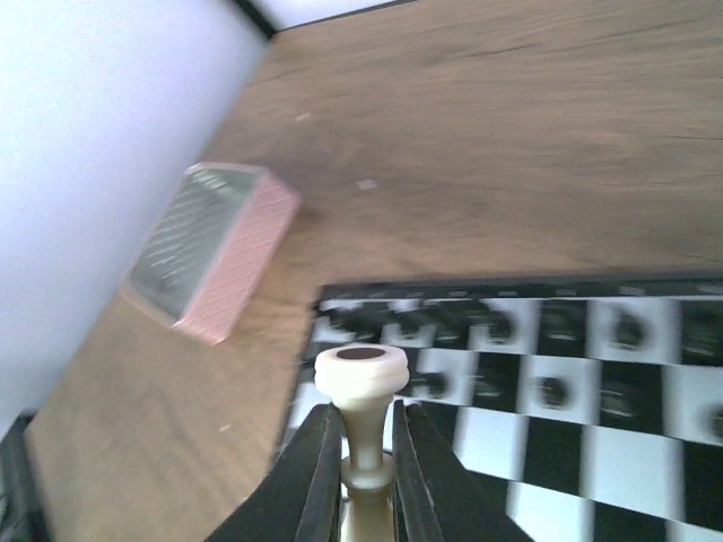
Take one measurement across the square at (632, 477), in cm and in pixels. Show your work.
True size ~ 3.2 cm
Edge pixels: (628, 509), (639, 433)
Size in pixels = sqrt((639 - 628)**2 + (509 - 433)**2) = 77 px
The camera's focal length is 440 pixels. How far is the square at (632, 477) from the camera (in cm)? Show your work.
Depth = focal length * true size / size in pixels = 440 * 3.2 / 77 = 18.3 cm
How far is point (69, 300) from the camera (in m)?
0.664
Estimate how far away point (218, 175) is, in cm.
52.8
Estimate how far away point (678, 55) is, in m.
0.277
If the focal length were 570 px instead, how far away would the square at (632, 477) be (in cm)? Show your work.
Depth = focal length * true size / size in pixels = 570 * 3.2 / 77 = 23.7 cm
